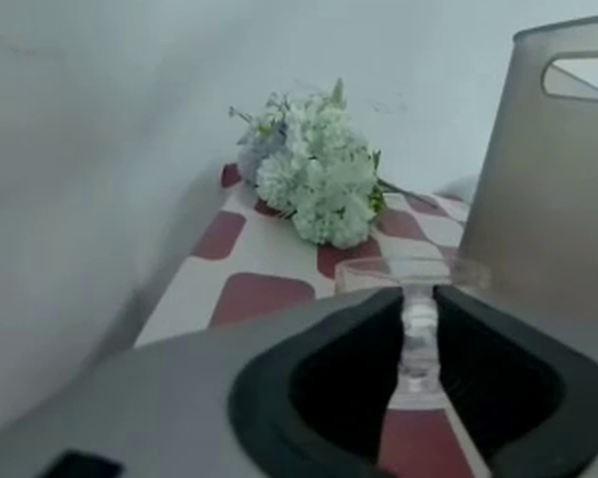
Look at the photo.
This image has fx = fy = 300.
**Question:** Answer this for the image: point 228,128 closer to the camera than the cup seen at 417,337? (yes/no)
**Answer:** no

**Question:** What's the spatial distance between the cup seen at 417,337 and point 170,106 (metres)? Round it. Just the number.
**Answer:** 0.53

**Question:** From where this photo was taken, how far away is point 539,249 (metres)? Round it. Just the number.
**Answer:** 0.16

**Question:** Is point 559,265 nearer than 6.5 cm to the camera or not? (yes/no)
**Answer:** no

